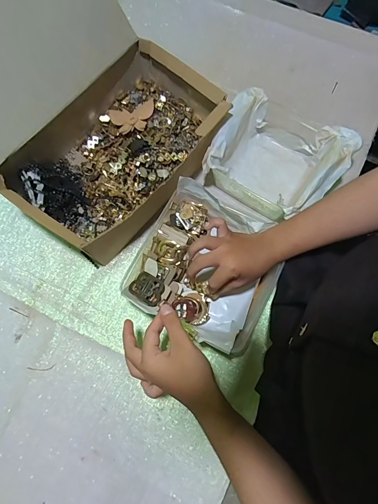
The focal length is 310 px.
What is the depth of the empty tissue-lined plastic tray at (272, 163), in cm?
52.5
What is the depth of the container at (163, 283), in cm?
47.0
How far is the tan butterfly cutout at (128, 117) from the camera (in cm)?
54.7
